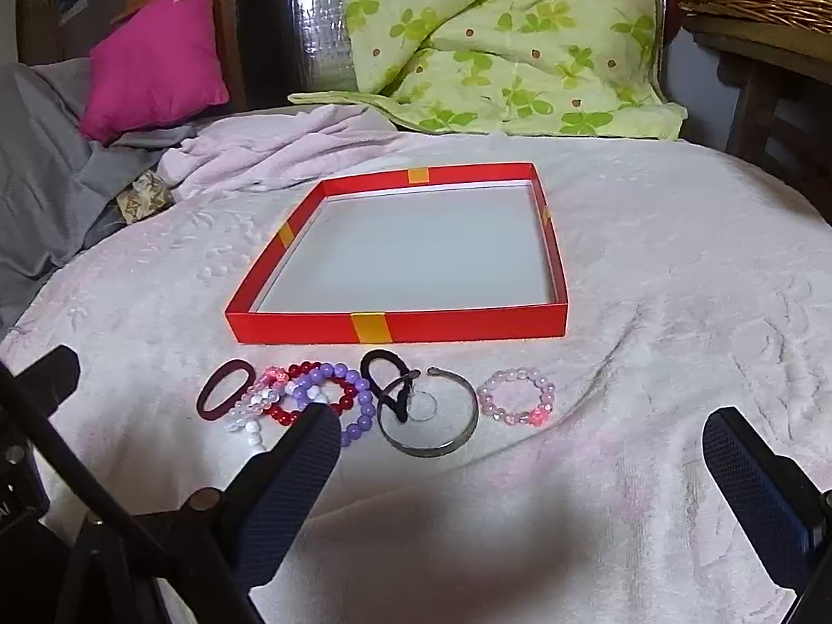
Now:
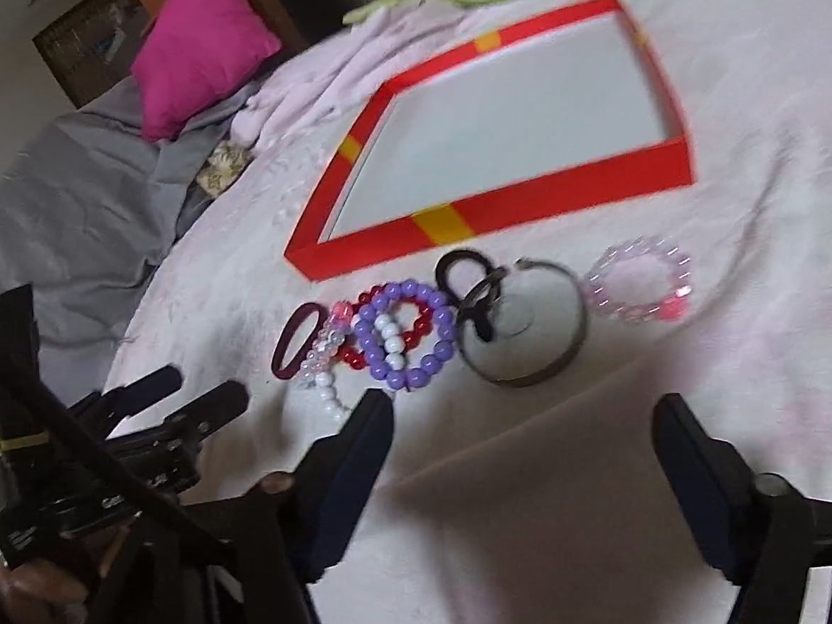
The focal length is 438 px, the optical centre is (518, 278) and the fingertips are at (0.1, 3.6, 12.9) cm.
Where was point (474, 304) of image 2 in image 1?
[392, 394]
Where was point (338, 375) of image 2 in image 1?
[264, 426]
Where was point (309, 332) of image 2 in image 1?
[238, 386]
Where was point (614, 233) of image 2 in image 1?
[502, 361]
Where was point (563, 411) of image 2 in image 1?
[459, 474]
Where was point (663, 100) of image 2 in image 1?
[552, 270]
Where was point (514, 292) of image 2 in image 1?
[423, 390]
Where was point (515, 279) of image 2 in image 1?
[424, 381]
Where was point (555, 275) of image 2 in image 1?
[456, 383]
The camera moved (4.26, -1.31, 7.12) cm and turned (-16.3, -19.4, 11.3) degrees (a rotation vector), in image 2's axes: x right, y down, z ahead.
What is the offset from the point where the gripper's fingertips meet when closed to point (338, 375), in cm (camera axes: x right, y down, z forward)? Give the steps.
Same point in image 1: (264, 426)
Lens distortion: too large to triangulate
Estimated depth ≈ 22.8 cm
Right of the camera ≈ -10.2 cm
Down from the camera ≈ 5.4 cm
Offset = (right, down, depth) - fingertips = (-10.2, 5.4, 22.8) - (0.1, 3.6, 12.9) = (-10.3, 1.8, 9.9) cm
Would the fingertips close on that exact spot? no
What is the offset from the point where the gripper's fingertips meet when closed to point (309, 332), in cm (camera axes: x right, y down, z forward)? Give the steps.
Same point in image 1: (238, 386)
Lens distortion: too large to triangulate
Estimated depth ≈ 26.3 cm
Right of the camera ≈ -13.8 cm
Down from the camera ≈ 3.5 cm
Offset = (right, down, depth) - fingertips = (-13.8, 3.5, 26.3) - (0.1, 3.6, 12.9) = (-13.9, -0.1, 13.4) cm
Would the fingertips close on that exact spot? no
